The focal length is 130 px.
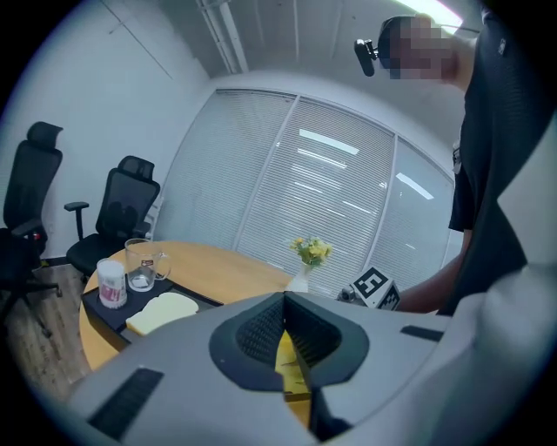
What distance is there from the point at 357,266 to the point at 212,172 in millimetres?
1546

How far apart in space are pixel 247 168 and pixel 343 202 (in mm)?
868

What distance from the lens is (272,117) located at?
1.085 meters

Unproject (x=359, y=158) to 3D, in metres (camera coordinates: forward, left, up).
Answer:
(0.999, -0.707, 0.594)

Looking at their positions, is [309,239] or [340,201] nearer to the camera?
[309,239]

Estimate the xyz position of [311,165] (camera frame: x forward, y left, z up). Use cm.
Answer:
(103.9, -26.4, 50.2)

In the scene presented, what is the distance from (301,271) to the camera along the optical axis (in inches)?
21.88

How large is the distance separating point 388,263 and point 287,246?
36.52 inches

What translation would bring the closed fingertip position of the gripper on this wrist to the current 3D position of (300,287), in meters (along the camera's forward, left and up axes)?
(0.422, -0.082, -0.222)

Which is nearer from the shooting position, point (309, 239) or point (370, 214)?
point (309, 239)

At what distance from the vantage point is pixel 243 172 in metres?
1.094

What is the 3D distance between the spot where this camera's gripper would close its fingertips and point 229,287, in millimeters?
491

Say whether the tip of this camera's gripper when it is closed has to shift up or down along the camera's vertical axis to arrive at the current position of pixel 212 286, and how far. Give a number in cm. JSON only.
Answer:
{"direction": "down", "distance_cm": 19.0}

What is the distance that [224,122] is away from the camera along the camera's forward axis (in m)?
1.128

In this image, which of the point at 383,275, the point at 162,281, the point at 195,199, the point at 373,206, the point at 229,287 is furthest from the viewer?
the point at 195,199

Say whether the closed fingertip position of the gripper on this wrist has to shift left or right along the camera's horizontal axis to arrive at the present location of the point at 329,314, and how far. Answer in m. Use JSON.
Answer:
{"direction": "right", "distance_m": 0.024}

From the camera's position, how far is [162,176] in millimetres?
1145

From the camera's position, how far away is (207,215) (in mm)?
1121

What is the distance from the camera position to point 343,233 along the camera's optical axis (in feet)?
3.288

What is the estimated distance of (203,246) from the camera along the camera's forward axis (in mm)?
800

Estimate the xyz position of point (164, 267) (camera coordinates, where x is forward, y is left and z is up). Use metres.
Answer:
(0.403, 0.450, -0.170)

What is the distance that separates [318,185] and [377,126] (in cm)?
98.8

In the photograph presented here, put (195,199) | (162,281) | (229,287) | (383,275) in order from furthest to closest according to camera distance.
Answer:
1. (195,199)
2. (229,287)
3. (162,281)
4. (383,275)

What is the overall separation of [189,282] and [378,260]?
4.307ft

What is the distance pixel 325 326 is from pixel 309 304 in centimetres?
2.6

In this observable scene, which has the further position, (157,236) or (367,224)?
(157,236)

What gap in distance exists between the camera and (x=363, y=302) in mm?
192
